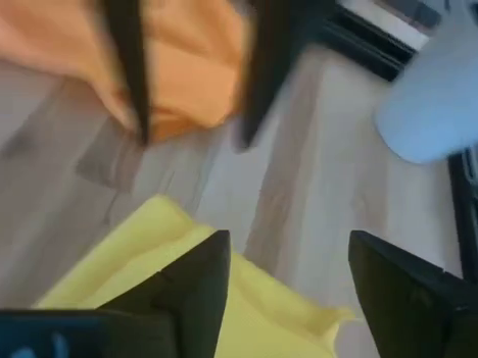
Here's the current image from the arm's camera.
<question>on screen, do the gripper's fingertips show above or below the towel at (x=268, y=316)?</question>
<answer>above</answer>
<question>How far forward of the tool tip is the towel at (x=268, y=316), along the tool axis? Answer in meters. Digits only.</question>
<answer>0.077</answer>
